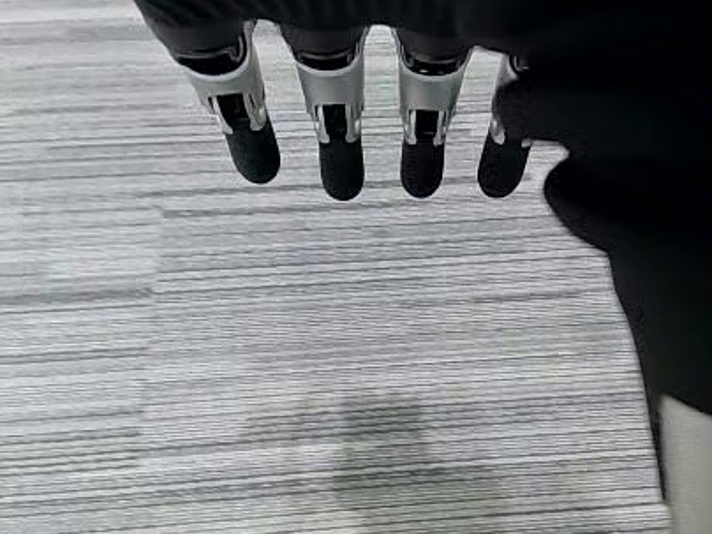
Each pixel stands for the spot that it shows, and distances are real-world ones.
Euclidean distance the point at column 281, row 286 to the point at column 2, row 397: 11.8 inches.
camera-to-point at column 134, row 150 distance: 27.7 inches.
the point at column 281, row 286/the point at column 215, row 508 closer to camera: The point at column 215, row 508.
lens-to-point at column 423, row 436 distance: 21.4 inches.
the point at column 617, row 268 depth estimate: 2.6 inches.
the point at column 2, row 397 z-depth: 22.2 inches.
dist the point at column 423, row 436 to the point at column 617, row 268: 20.0 inches.
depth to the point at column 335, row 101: 6.3 inches.
